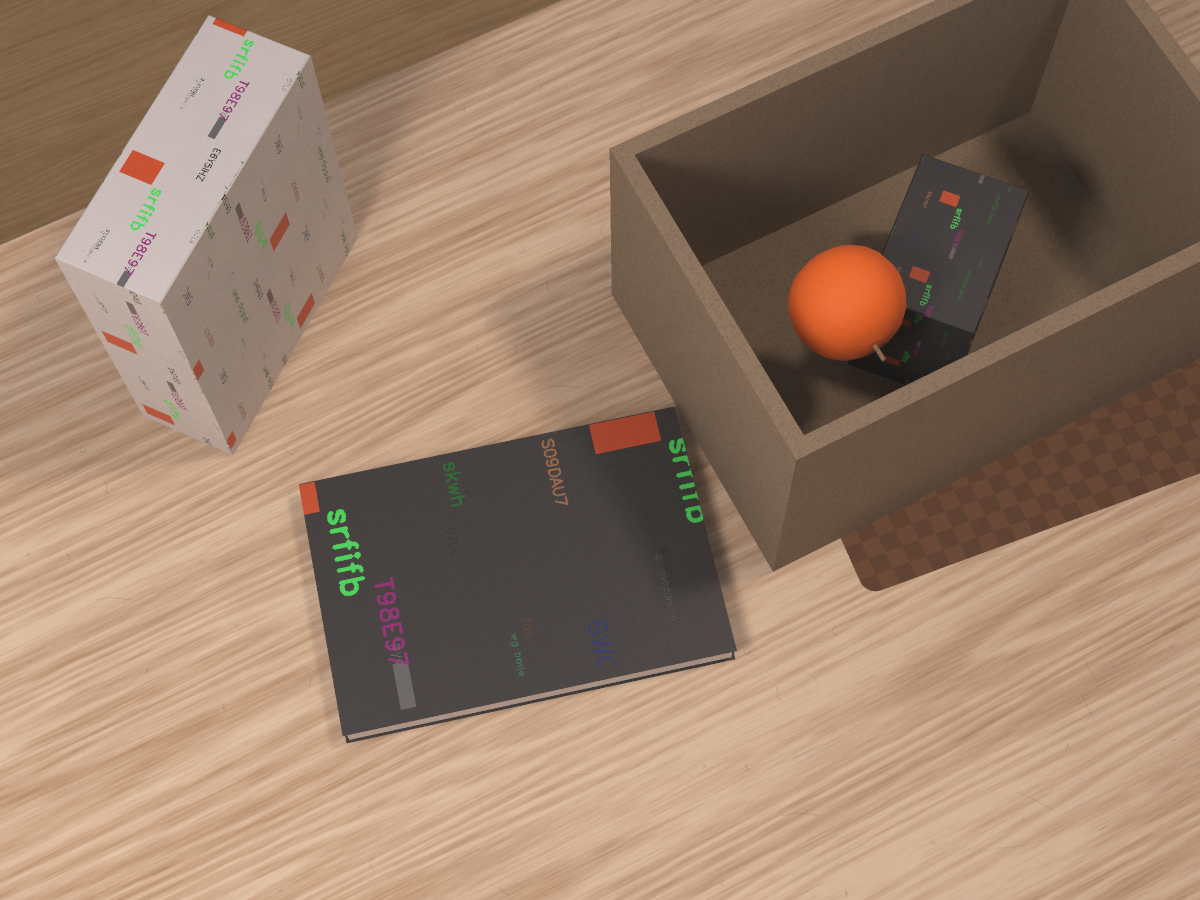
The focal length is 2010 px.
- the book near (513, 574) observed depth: 1.129 m
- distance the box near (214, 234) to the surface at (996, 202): 0.433 m
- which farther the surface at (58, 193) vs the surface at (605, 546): the surface at (58, 193)
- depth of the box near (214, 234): 1.021 m
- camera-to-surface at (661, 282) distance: 1.083 m
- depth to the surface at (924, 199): 1.127 m
